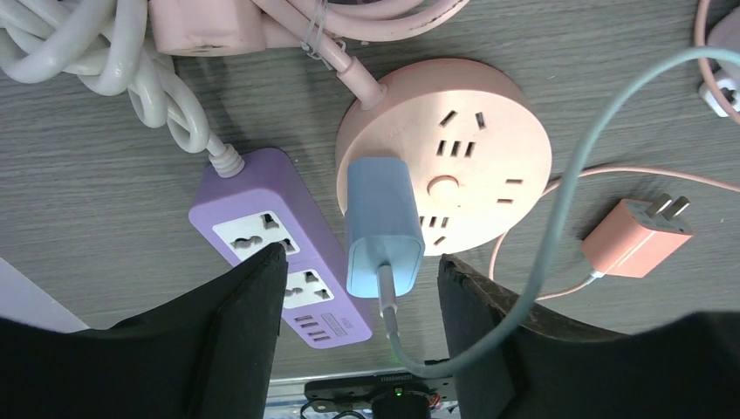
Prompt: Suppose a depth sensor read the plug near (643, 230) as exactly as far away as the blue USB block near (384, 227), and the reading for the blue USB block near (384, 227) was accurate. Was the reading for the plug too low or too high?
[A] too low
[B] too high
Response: [A]

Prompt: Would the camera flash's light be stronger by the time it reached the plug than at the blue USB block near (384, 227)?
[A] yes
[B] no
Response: [B]

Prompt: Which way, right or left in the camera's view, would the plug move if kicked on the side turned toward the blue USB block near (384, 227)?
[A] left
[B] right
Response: [B]

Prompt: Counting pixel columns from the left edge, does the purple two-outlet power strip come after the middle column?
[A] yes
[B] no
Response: [B]

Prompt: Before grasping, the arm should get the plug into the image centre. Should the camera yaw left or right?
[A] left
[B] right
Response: [B]

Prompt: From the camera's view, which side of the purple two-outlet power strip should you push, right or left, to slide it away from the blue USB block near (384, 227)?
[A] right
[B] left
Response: [A]

